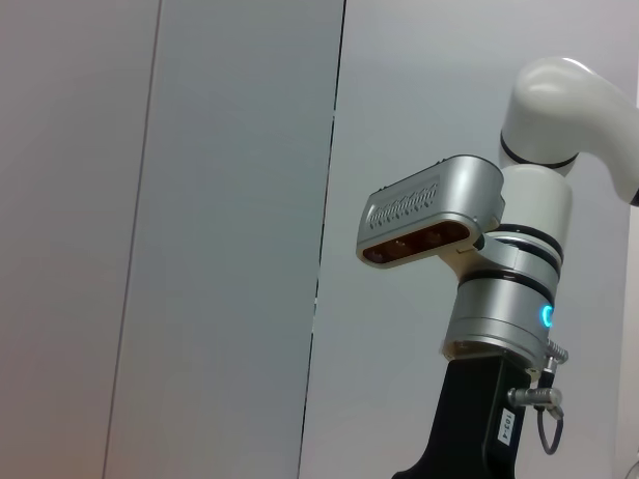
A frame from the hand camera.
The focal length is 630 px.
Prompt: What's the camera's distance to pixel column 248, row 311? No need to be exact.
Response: 0.74 m

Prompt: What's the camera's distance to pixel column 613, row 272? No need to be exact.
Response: 0.79 m

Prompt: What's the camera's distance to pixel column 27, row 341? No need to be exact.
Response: 0.45 m

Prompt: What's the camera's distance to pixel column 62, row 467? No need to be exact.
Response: 0.49 m

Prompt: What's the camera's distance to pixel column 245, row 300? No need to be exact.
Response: 0.73 m

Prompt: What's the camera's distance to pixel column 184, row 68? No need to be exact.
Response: 0.59 m

